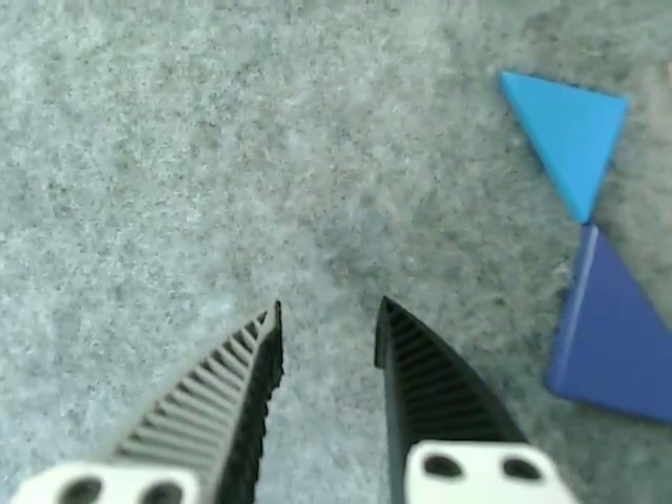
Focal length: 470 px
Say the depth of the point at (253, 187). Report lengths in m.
0.145 m

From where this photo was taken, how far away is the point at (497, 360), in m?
0.137 m

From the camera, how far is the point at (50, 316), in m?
0.154 m

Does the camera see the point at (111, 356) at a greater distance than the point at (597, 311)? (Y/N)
Y

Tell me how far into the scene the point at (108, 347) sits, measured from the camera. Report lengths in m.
0.151 m

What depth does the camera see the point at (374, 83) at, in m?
0.141 m

